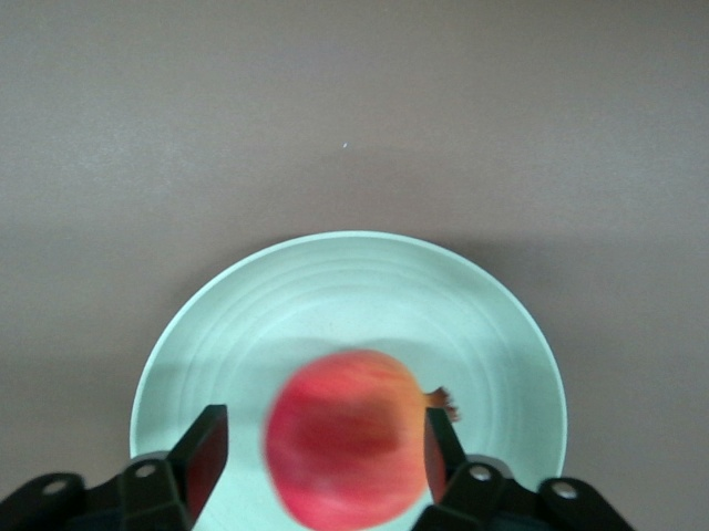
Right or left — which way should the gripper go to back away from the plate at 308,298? Right
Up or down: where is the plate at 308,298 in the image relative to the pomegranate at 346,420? Up
